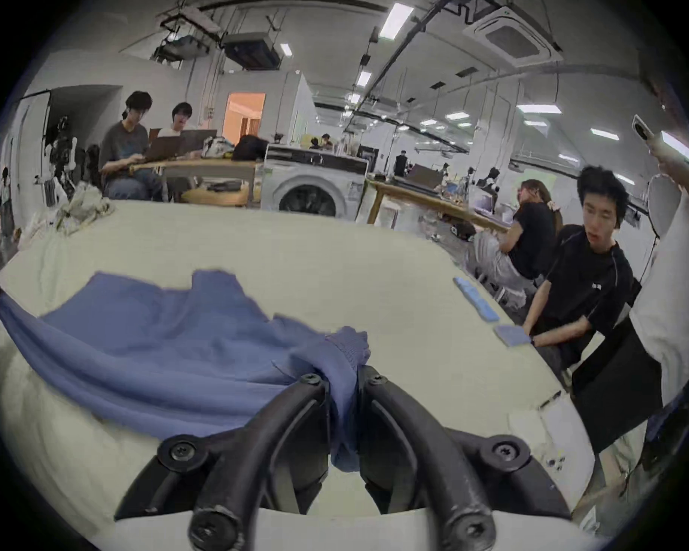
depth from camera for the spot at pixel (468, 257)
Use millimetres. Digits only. 1356
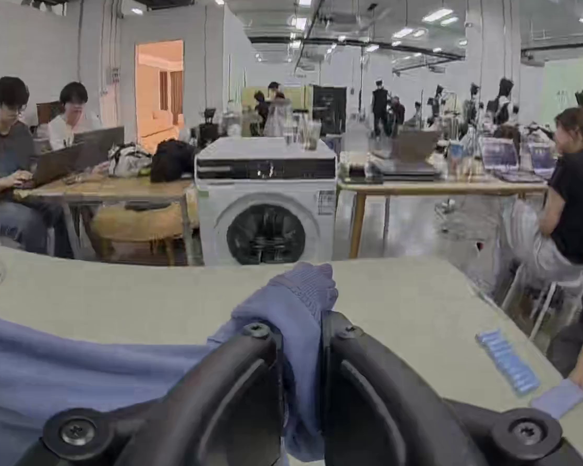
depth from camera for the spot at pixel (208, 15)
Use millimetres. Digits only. 4595
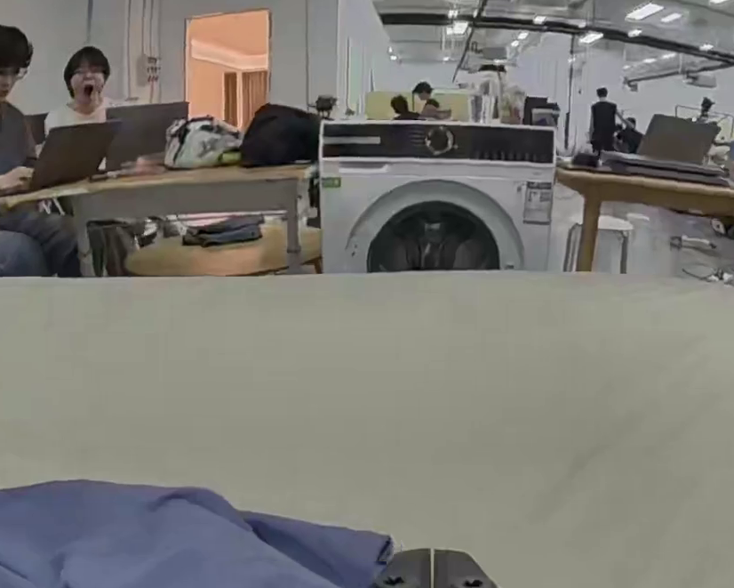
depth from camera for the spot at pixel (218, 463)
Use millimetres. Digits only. 384
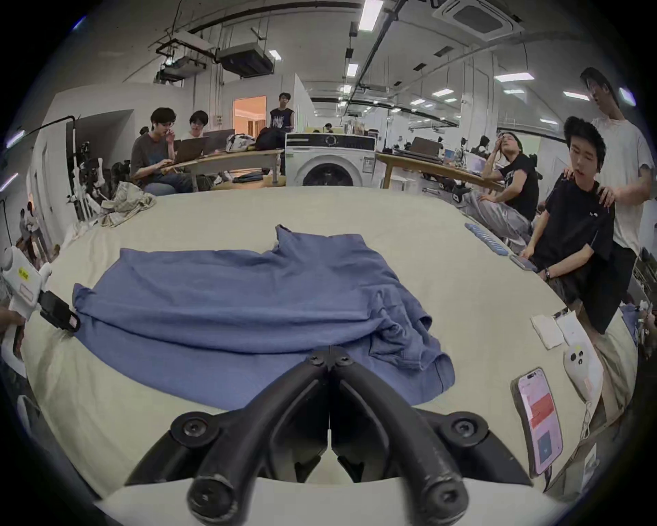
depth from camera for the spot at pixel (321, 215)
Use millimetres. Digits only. 547
